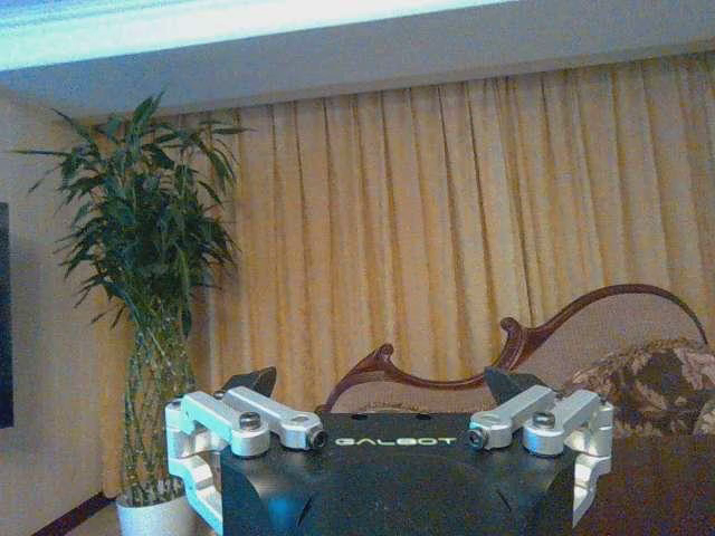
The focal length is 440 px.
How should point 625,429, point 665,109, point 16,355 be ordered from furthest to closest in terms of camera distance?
point 665,109
point 16,355
point 625,429

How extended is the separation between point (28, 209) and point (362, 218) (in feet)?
5.812

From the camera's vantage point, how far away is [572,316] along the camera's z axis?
75.50 inches

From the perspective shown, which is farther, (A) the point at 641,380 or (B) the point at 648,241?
(B) the point at 648,241

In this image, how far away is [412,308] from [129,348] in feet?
5.568

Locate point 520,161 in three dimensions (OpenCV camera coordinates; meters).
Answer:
(0.921, -0.644, 2.517)

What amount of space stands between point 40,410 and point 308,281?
1.546m

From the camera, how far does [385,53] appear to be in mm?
2116

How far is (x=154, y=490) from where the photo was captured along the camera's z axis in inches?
75.16

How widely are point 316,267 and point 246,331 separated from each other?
56.2cm

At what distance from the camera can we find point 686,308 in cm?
189.1

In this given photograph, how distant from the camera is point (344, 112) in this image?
2639 mm

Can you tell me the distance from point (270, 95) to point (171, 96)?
538 millimetres

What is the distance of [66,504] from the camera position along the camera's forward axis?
2362 millimetres

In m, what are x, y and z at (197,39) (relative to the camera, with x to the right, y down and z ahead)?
(-0.703, -1.014, 1.891)

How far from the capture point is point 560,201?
2.499 m

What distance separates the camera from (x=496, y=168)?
8.132 ft

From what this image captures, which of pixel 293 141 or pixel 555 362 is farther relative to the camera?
pixel 293 141

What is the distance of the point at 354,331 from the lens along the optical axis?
2.538 metres

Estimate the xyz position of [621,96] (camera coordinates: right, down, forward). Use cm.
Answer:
(150.4, -101.6, 250.3)

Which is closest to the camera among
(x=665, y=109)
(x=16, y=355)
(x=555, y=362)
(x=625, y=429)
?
(x=625, y=429)

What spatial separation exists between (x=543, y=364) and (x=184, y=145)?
1.892 metres

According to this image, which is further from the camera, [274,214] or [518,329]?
[274,214]
